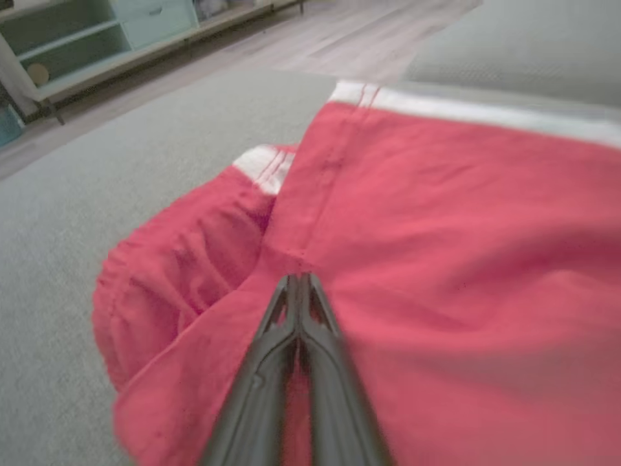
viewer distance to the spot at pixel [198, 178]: 21.4 centimeters
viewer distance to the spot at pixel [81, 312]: 14.8 centimeters
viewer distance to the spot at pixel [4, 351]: 14.3 centimeters
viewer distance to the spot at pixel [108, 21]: 162.4 centimeters
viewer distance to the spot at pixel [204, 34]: 228.6 centimeters
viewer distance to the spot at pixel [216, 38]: 242.1 centimeters
